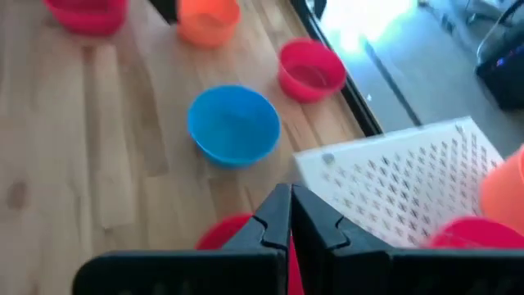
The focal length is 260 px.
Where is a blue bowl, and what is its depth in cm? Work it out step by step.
Pixel: (233, 115)
Opposite edges: (202, 149), (266, 99)
Span in the image = √((266 − 202)² + (149 − 99)²) = 81 px
Real span ≈ 11.2 cm
Distance from the camera = focal length × real span / span in the image = 260 × 11.2 / 81 = 36.0 cm
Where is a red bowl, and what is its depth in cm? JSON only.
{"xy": [93, 17], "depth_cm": 37.6}
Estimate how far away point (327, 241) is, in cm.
6.2
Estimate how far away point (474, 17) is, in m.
2.857
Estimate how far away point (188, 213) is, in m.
0.313
